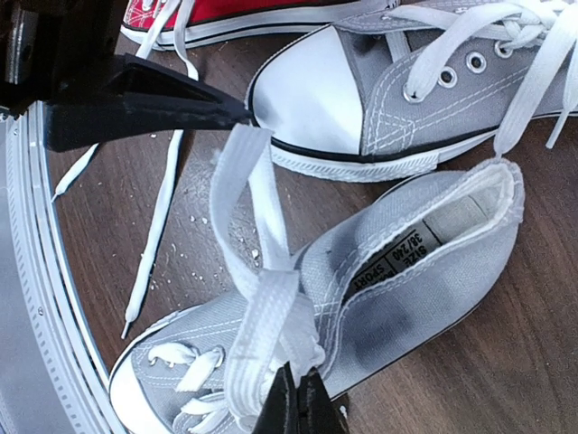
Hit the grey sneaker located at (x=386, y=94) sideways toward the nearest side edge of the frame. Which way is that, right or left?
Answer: right
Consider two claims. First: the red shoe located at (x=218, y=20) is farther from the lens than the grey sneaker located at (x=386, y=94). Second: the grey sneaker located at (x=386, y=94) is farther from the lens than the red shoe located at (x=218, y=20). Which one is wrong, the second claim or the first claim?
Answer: the second claim
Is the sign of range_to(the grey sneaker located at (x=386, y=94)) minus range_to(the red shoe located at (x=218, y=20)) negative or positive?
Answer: negative
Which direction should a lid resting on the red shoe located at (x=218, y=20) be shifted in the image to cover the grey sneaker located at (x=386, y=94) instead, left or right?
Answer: right
